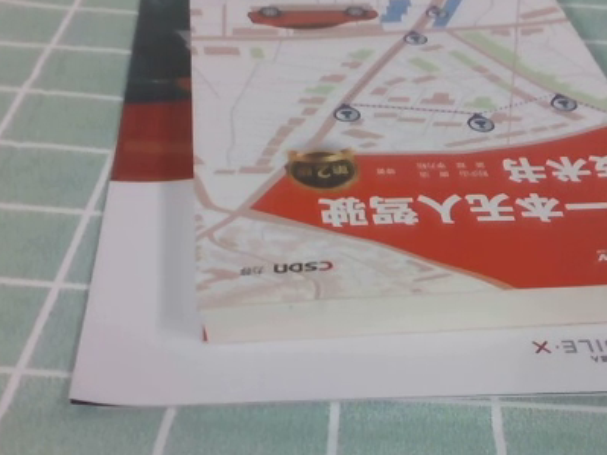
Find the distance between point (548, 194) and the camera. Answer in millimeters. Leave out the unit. 345
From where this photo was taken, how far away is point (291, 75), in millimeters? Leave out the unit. 431
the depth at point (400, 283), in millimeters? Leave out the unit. 306
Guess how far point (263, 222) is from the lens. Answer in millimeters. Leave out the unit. 339
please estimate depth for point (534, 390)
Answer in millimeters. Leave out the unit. 287
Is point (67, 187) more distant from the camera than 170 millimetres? yes
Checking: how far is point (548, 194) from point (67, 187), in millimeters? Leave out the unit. 192
